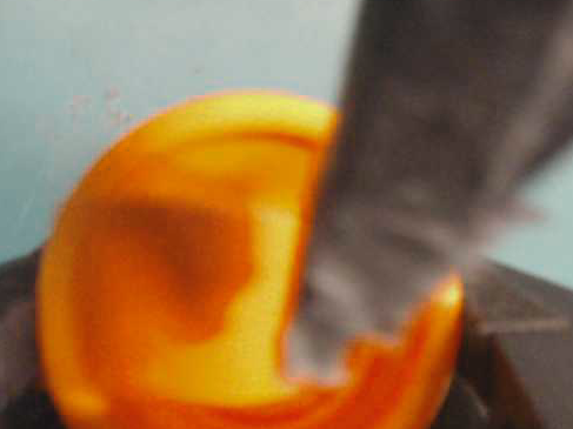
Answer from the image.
1. What's the depth to the spot at pixel column 311, row 93? (in inches) Format: JSON
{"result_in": 8.6}
2. Please tell me the depth of the spot at pixel column 180, row 51 as seen from the camera. (in inches) Format: JSON
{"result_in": 8.3}
3. distance from camera to the spot at pixel column 318, row 57? (in inches) Format: JSON
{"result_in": 8.6}
